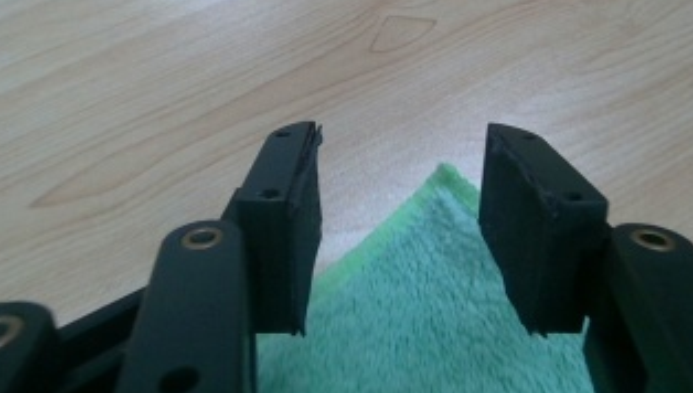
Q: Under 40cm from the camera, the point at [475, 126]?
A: Yes
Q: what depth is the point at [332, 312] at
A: In camera coordinates, the point at [332, 312] has a depth of 13.9cm.
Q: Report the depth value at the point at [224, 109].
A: Seen from the camera, the point at [224, 109] lies at a depth of 17.0cm.
